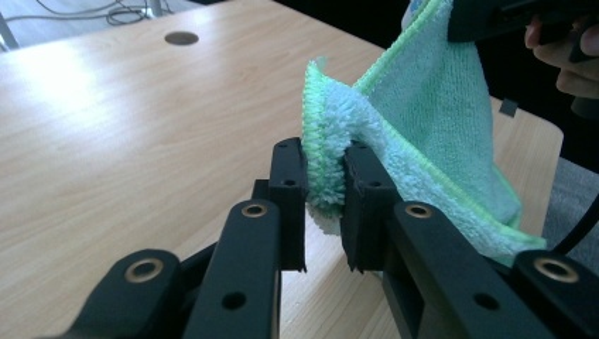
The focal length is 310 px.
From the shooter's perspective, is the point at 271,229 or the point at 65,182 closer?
the point at 271,229

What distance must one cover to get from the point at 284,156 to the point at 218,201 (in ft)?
0.599

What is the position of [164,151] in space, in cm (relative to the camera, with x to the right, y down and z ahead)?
(-13.1, -1.7, 29.7)

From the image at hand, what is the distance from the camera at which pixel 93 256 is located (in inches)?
8.58

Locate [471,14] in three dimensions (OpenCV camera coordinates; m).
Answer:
(0.085, -0.077, 0.151)

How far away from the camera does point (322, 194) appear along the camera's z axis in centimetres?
10.0

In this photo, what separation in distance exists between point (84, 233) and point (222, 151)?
0.133m

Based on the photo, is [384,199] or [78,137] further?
[78,137]

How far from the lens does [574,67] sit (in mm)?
192

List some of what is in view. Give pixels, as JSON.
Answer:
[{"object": "cloth", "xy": [416, 133]}]

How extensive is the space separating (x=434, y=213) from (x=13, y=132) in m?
0.376

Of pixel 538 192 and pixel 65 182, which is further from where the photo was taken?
pixel 538 192

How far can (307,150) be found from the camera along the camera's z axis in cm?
10.3

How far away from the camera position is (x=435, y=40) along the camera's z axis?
0.157 meters

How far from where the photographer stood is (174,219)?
0.811 feet

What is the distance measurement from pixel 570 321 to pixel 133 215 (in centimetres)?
26.5

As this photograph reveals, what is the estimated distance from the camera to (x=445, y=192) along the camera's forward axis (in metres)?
0.124

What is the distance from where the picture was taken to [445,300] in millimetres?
49
